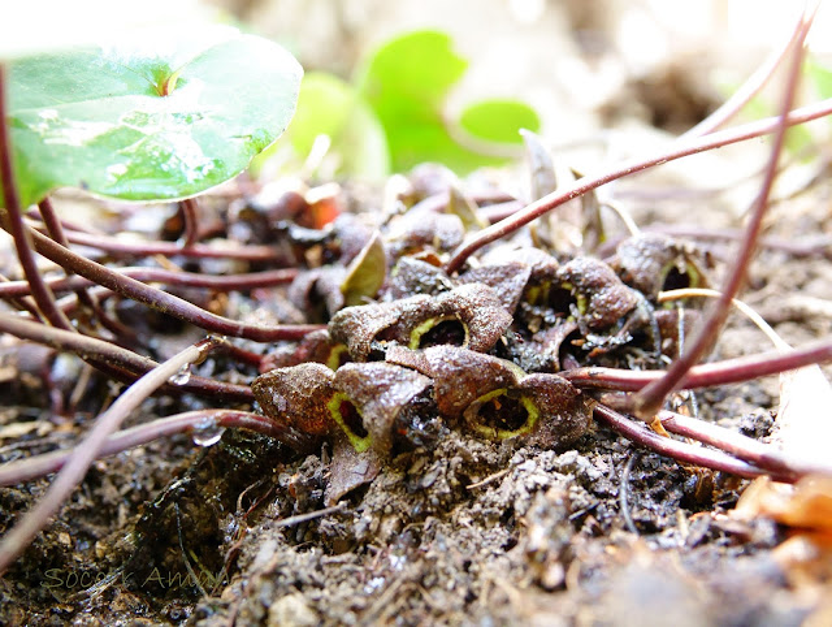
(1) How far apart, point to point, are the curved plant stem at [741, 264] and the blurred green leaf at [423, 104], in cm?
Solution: ~15.8 cm
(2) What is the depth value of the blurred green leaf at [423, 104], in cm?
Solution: Its depth is about 25.0 cm.
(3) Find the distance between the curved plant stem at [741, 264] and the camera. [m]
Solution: It's roughly 0.109 m from the lens.
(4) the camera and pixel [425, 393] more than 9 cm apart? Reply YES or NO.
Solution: YES.
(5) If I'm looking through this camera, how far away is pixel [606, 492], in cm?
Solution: Pixel [606, 492] sits about 12.3 cm away.
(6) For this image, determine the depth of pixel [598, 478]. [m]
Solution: 0.125 m or so.
